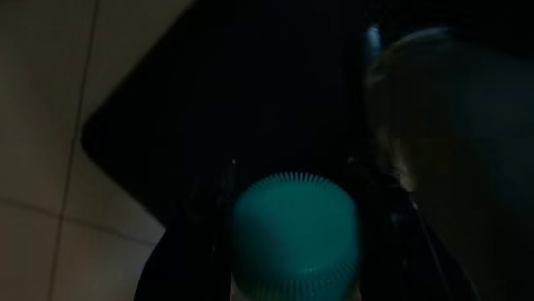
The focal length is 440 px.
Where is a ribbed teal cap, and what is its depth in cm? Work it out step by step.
Pixel: (294, 220)
Edge pixels: (233, 250), (359, 246)
Apparent span = sqrt((359 - 233)**2 + (250 - 246)**2) = 126 px
True span ~ 2.4 cm
Depth = focal length * true span / apparent span = 440 * 2.4 / 126 = 8.4 cm
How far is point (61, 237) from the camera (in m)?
0.784
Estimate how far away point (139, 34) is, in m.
0.656
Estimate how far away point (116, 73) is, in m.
0.674
